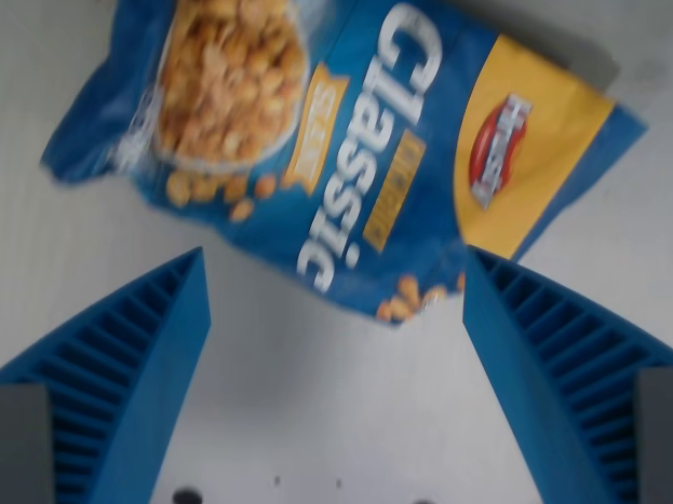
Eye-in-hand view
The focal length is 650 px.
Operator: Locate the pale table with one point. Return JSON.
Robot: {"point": [86, 250]}
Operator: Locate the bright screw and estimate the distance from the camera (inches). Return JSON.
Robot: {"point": null, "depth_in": null}
